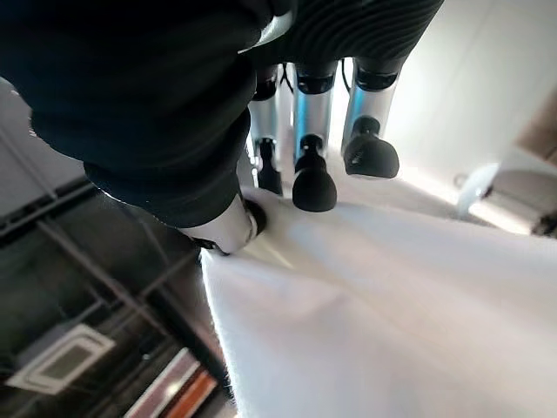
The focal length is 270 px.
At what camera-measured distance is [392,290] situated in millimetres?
102

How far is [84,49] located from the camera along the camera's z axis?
0.129 ft

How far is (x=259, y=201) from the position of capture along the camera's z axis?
0.12 m

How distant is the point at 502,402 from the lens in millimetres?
82

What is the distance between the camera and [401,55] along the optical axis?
10.0 centimetres

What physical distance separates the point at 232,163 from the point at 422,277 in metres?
0.08

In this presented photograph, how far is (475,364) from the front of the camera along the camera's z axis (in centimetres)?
8.6

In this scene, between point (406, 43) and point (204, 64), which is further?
point (406, 43)

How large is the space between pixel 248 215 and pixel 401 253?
0.06 metres

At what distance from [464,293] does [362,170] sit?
0.210ft

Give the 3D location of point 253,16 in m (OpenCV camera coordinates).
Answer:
(-0.002, -0.038, 0.051)

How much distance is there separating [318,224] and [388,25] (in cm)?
7.1

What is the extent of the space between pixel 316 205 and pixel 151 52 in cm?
8.5

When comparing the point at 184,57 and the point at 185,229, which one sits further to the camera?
the point at 185,229

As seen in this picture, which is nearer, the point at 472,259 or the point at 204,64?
the point at 204,64

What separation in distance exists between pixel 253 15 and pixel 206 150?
0.03 metres

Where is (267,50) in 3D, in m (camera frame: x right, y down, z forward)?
(0.000, -0.054, 0.086)

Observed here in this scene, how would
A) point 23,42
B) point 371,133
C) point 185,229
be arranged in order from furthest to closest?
point 371,133
point 185,229
point 23,42

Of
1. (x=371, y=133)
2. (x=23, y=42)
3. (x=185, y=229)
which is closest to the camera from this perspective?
(x=23, y=42)

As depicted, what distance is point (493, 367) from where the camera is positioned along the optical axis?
8.3cm

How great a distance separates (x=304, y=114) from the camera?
135 mm

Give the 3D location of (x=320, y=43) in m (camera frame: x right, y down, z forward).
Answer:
(0.017, -0.056, 0.087)

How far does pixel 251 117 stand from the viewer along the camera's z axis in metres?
0.13
